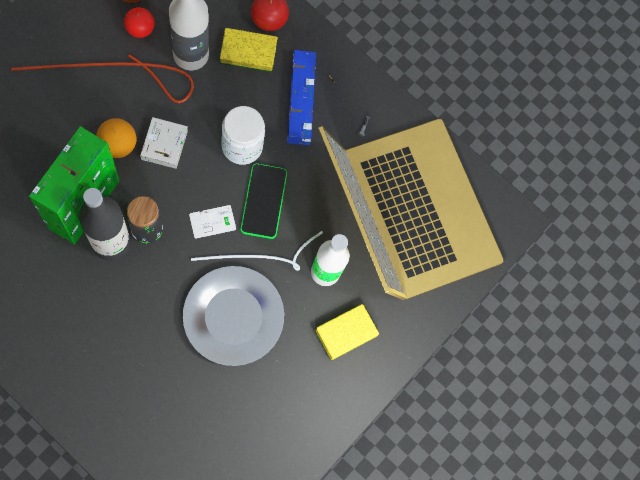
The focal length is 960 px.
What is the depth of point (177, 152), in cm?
195.1
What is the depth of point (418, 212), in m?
1.989
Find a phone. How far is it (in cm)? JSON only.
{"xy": [264, 201], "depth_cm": 196.4}
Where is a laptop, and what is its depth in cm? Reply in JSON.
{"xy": [415, 209], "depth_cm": 198.9}
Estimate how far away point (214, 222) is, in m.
1.949
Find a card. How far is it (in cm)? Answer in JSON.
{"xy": [212, 221], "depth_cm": 194.9}
